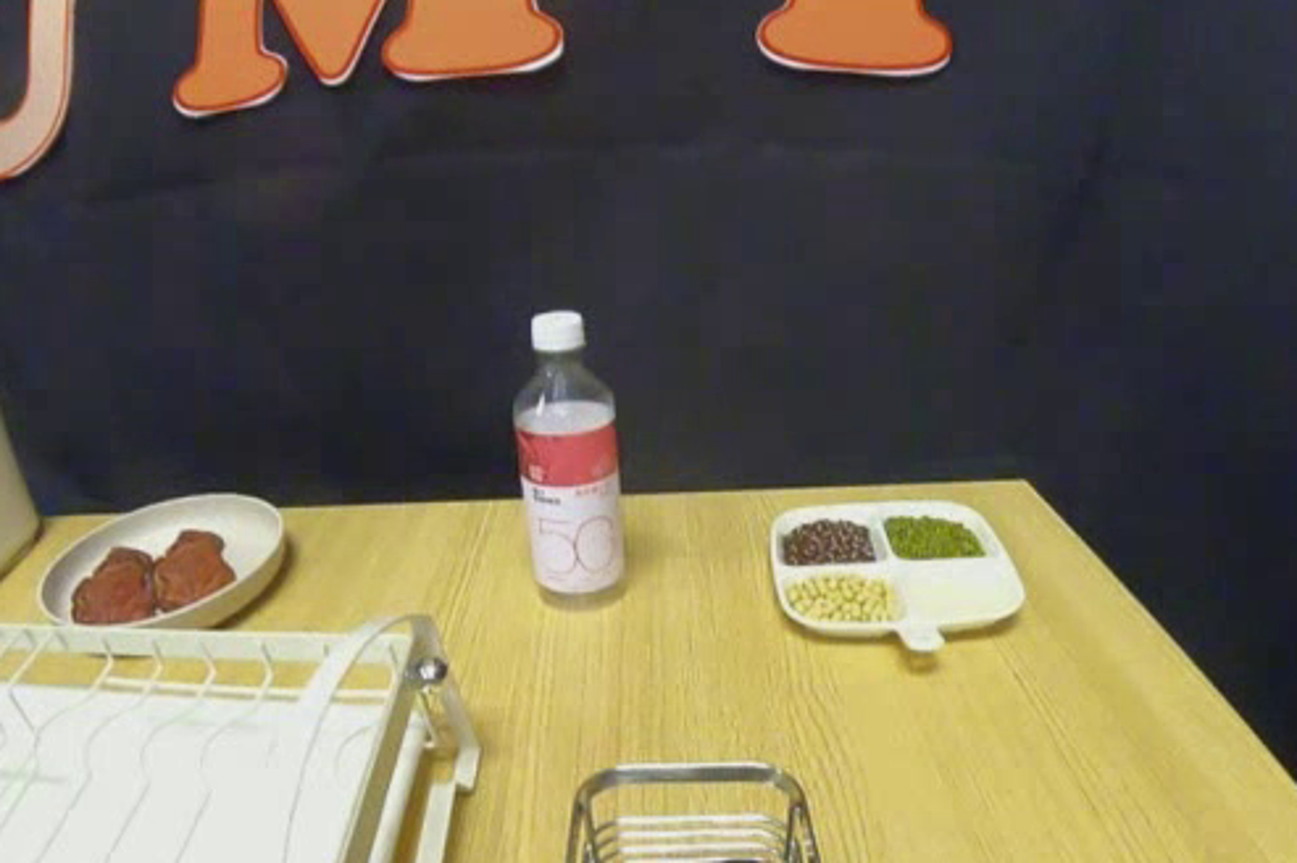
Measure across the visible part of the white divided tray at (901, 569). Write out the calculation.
Physical size ≈ 15.3 cm
Opposite edges: (772, 577), (1019, 577)
Size in the image = 1019 - 772 = 247 px
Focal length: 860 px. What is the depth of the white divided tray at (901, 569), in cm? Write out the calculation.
Distance = focal length × physical size / size in the image = 860 × 15.3 / 247 = 53.3 cm
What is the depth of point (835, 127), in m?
0.60
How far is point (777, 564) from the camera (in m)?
0.54
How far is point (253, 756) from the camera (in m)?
0.36
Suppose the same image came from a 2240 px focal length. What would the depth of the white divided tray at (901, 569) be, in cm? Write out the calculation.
Distance = focal length × physical size / size in the image = 2240 × 15.3 / 247 = 138.8 cm
